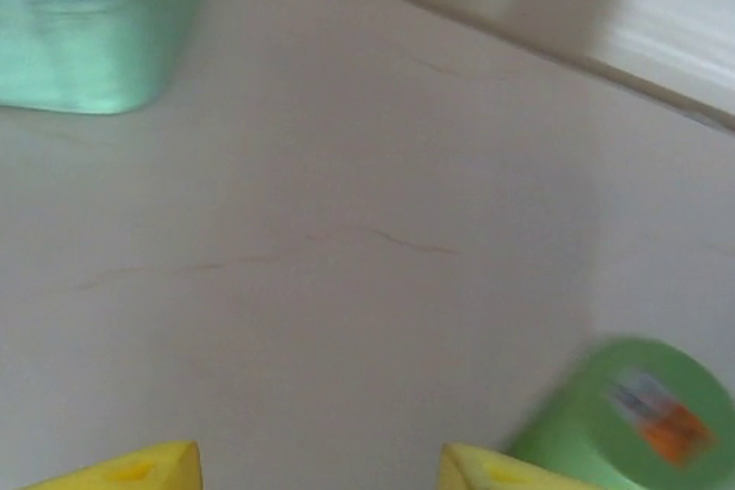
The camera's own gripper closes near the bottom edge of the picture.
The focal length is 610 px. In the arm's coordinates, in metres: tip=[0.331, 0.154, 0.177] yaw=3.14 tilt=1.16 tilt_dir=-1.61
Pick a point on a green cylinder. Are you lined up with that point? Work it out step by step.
Green cylinder: pixel (634, 422)
Going straight down, the gripper lands: below the image
Gap right in the image ≈ 0.091 m
Gap up in the image ≈ 0.036 m
Image right, in the arm's axes = (cos(yaw), sin(yaw)) = (cos(3.14), sin(3.14)) = (-1.000, 0.002)
Image up, in the arm's axes = (-sin(yaw), cos(yaw)) = (-0.002, -1.000)
Move = gap right × image right + gap up × image up = 0.091 × (-1.000, 0.002) + 0.036 × (-0.002, -1.000) = (-0.091, -0.036) m
Goal = tip + move = (0.331, 0.154) + (-0.091, -0.036) = (0.240, 0.118) m
Distance to move = √((-0.091)² + (-0.036)²) = 0.098 m
Lined up (within 0.02 m)? 0.098 ≥ 0.02, so no
